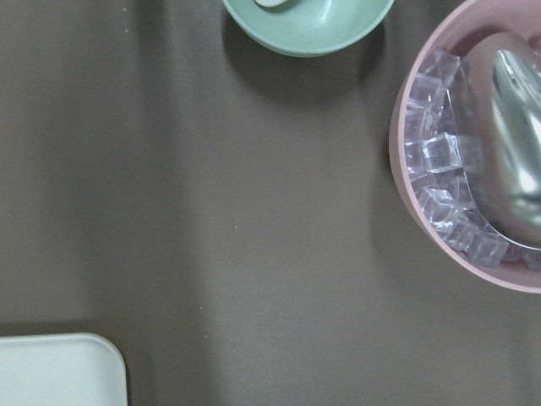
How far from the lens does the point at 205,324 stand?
13.08 inches

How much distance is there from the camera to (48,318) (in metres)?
0.33

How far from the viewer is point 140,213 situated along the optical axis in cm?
32.7

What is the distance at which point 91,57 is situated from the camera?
32.0cm

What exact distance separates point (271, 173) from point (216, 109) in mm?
71

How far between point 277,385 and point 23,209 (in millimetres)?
260

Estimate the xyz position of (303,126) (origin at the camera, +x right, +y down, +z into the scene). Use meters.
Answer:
(0.027, -0.064, 0.331)

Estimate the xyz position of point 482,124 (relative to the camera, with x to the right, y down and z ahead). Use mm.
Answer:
(146, -53, 271)

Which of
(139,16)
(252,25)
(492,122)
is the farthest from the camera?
(139,16)

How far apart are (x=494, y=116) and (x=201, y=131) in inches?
8.65

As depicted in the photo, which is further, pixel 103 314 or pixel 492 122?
pixel 103 314

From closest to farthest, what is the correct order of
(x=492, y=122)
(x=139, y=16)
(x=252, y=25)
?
(x=492, y=122)
(x=252, y=25)
(x=139, y=16)

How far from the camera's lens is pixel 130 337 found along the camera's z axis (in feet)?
1.08

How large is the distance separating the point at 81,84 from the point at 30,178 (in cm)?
8.8

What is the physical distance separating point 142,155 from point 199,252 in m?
0.09

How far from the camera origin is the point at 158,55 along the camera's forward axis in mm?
323

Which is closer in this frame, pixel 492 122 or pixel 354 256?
pixel 492 122

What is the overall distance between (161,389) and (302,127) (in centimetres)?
25.3

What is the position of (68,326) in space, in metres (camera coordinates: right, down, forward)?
(-0.170, 0.105, 0.327)

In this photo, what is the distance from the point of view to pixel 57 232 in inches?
12.75

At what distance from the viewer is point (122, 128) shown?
0.32 meters

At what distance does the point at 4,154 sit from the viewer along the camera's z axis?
0.32 m

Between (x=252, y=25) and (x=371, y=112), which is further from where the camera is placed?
(x=371, y=112)
